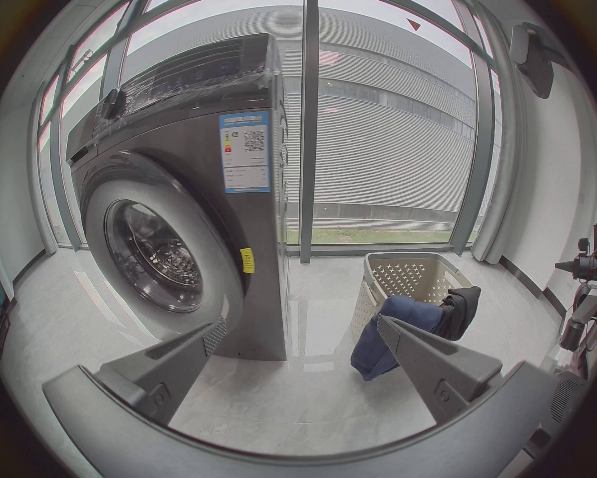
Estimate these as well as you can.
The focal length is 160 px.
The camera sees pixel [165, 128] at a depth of 7in.
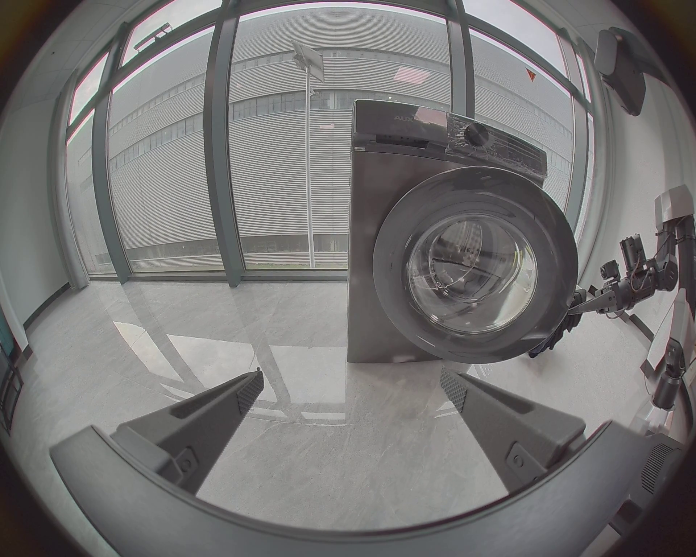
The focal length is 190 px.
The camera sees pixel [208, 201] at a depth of 41in.
